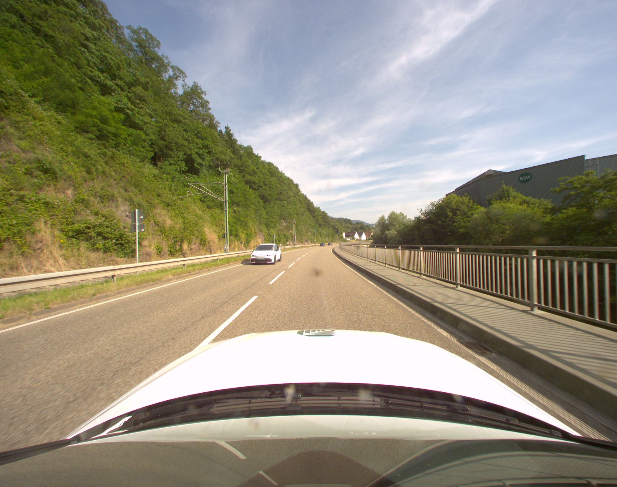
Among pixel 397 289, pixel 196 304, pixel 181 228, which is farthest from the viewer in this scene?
pixel 181 228

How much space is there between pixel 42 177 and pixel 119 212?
18.6ft

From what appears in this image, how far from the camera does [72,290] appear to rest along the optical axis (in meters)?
5.99

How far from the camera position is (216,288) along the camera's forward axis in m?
8.12

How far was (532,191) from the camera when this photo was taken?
4366 centimetres

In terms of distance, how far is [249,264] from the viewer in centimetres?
1726

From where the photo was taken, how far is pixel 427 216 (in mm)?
62417

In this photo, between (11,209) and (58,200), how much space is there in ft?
7.03

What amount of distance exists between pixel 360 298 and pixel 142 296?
6.30m

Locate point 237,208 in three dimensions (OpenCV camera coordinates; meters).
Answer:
(-16.24, -7.17, 49.81)

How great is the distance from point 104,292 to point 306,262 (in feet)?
42.8

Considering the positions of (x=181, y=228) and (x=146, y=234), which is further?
(x=181, y=228)

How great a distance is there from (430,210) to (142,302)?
68.7m

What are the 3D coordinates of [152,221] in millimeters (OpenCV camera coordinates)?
(-16533, -2135, 23848)

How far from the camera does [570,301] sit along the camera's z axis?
370 centimetres

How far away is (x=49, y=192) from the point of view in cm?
1429

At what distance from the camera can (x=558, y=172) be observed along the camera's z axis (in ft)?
133

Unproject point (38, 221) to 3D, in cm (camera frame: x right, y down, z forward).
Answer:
(-1526, -112, 1285)

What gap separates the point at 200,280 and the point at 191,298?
363 centimetres

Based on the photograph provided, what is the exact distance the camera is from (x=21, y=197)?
12805mm

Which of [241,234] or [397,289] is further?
[241,234]

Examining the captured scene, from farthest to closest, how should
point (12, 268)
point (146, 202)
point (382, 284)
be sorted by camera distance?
point (146, 202)
point (12, 268)
point (382, 284)
